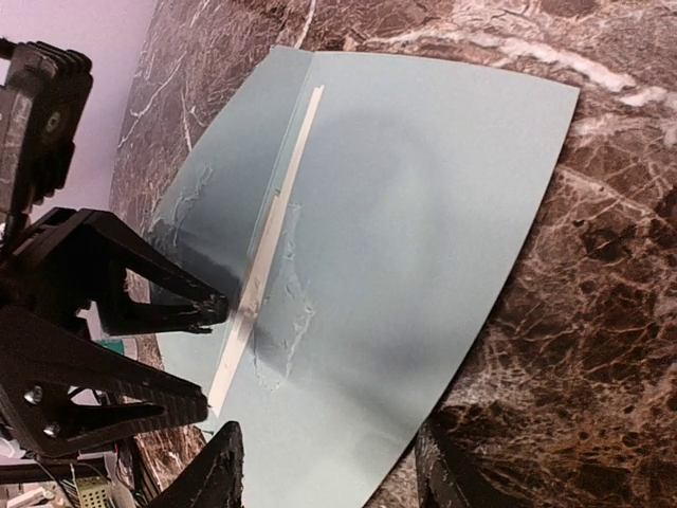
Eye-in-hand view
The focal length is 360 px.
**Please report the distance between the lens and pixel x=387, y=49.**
Around 11.4 cm.

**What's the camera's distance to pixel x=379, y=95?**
Around 11.4 cm.

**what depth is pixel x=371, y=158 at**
Around 11.5 cm.

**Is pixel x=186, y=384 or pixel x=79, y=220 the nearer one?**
Pixel x=186, y=384.

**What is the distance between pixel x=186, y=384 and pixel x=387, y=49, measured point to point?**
Around 13.7 cm.

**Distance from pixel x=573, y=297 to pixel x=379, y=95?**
Around 8.7 cm.

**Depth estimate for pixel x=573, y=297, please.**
Around 7.0 cm.

